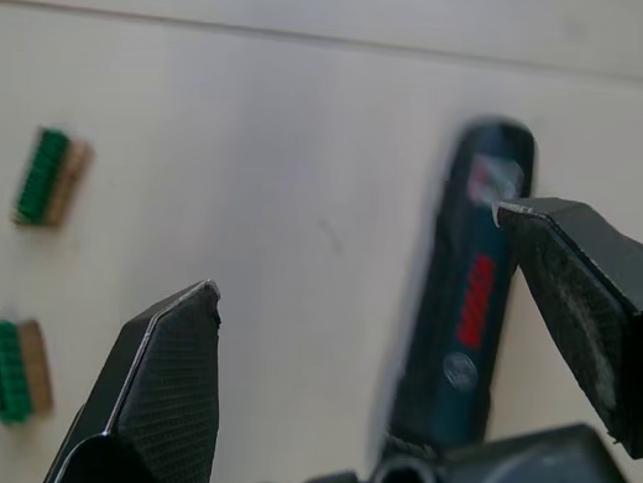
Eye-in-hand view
The point at x=94, y=164 is at a depth of 21.2cm.
The distance from the camera to the point at x=170, y=362 is 8.0cm.
From the look of it, the point at x=15, y=259 is 20.6cm from the camera.
The camera depth at the point at x=476, y=374 is 19.1cm.
